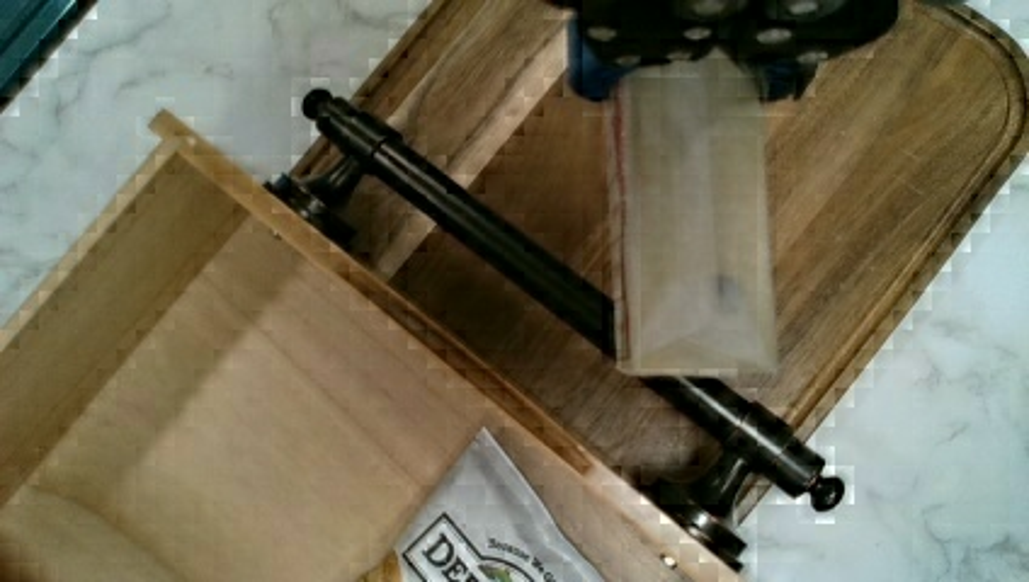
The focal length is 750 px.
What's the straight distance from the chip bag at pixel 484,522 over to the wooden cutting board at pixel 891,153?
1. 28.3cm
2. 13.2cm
1
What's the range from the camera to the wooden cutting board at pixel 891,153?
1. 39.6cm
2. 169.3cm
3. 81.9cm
1
